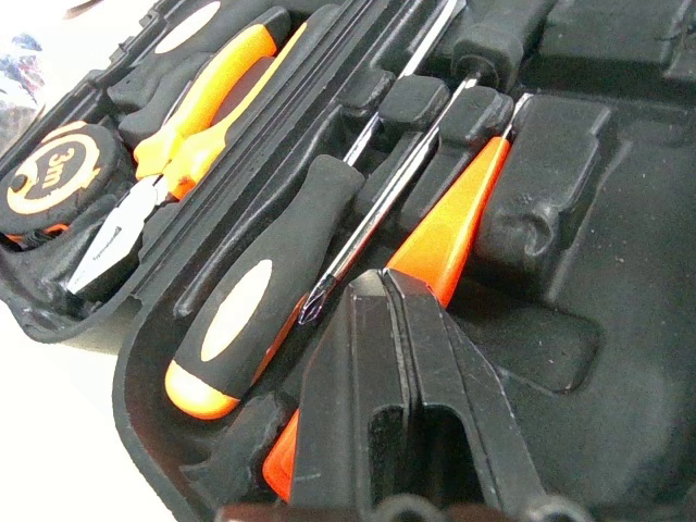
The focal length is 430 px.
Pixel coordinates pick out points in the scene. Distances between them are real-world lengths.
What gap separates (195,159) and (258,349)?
0.239ft

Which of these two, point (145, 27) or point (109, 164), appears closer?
point (109, 164)

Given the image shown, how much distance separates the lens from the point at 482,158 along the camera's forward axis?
10.9 cm

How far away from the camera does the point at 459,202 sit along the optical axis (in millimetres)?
103

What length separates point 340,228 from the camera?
12.6cm

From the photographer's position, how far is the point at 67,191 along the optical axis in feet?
0.51

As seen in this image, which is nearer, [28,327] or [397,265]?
[397,265]

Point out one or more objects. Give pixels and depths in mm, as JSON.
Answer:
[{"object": "tape measure", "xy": [54, 174], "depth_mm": 164}]

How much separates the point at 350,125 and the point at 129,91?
11.1cm

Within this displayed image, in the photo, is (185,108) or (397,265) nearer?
(397,265)

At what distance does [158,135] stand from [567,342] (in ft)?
0.49

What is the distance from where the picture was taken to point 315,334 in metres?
0.12

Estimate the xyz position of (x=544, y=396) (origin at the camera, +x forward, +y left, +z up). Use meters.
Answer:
(0.092, -0.043, -0.029)

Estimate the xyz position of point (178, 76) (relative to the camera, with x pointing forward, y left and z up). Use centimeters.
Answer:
(17.7, 7.0, 7.8)

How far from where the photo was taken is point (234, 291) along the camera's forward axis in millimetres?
117

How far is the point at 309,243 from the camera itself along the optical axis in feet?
0.39

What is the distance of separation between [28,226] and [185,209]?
66mm

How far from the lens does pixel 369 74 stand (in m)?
0.14
